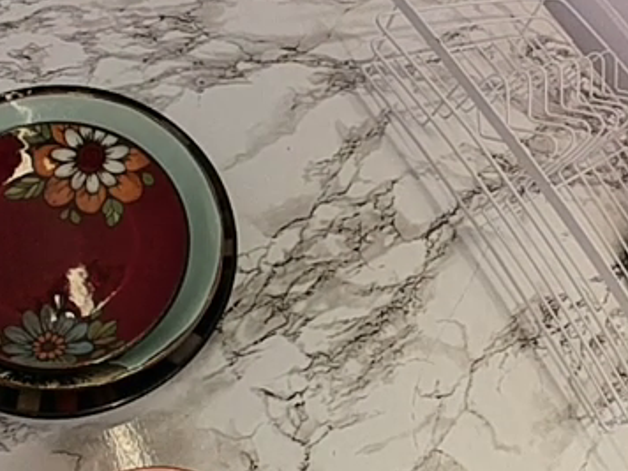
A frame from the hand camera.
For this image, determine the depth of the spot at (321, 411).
14 inches
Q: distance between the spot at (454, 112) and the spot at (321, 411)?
12 inches
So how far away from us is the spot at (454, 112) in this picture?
21 inches
